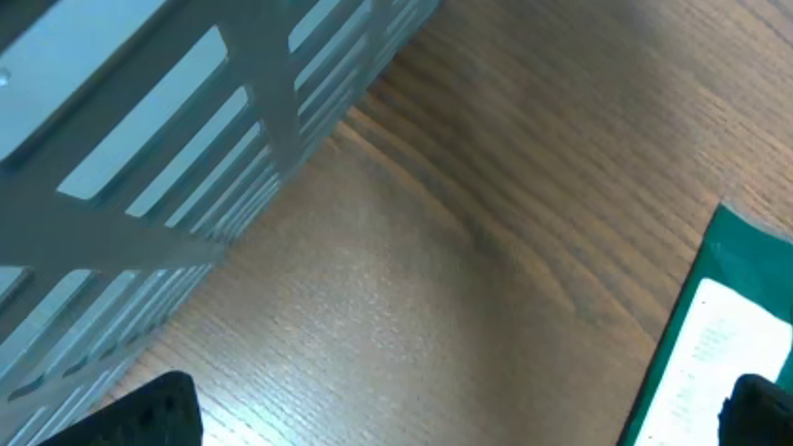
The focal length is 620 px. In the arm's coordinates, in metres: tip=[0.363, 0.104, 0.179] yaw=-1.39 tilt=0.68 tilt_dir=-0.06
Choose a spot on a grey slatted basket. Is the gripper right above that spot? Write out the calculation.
Grey slatted basket: pixel (69, 158)
Where the gripper would land: (373, 349)
Offset right in the image: about -0.046 m
Offset up in the image: about 0.029 m
Image right, in the arm's axes = (cos(yaw), sin(yaw)) = (cos(-1.39), sin(-1.39)) = (0.180, -0.984)
Image up, in the arm's axes = (-sin(yaw), cos(yaw)) = (0.984, 0.180)
Move = offset right * image right + offset up * image up = -0.046 * (0.180, -0.984) + 0.029 * (0.984, 0.180) = (0.020, 0.050) m
Target = tip + move = (0.363, 0.104) + (0.020, 0.050) = (0.383, 0.154) m
Distance to move = sqrt(0.020^2 + 0.050^2) = 0.054 m
Lined up (within 0.02 m)? 0.054 >= 0.02, so no
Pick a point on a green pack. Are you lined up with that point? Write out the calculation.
Green pack: pixel (778, 319)
Where the gripper would land: (373, 349)
Offset right in the image: about 0.199 m
Offset up in the image: about 0.013 m
Image right, in the arm's axes = (cos(yaw), sin(yaw)) = (cos(-1.39), sin(-1.39)) = (0.180, -0.984)
Image up, in the arm's axes = (-sin(yaw), cos(yaw)) = (0.984, 0.180)
Move = offset right * image right + offset up * image up = 0.199 * (0.180, -0.984) + 0.013 * (0.984, 0.180) = (0.049, -0.193) m
Target = tip + move = (0.363, 0.104) + (0.049, -0.193) = (0.412, -0.089) m
Distance to move = sqrt(0.049^2 + (-0.193)^2) = 0.199 m
Lined up (within 0.02 m)? 0.199 >= 0.02, so no
